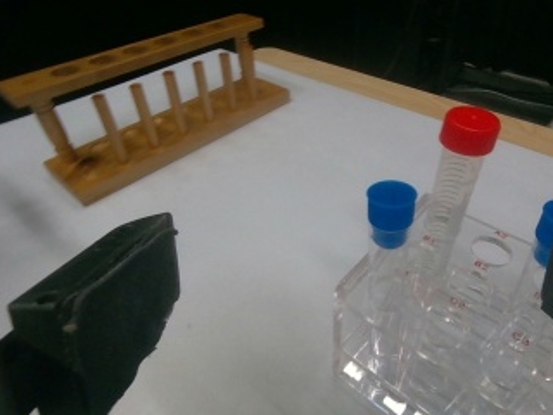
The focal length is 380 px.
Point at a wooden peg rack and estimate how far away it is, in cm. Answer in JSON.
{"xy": [95, 168], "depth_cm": 31.4}
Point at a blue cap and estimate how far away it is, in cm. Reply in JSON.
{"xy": [391, 194], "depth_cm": 12.4}
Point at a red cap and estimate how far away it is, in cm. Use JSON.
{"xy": [470, 130], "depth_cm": 13.6}
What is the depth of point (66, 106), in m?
0.435
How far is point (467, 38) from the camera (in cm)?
172.7
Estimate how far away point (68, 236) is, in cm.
27.4
